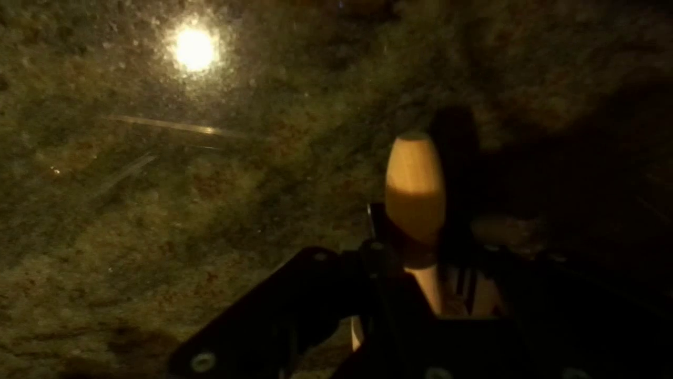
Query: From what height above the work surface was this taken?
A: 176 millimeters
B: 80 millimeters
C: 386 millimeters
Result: A
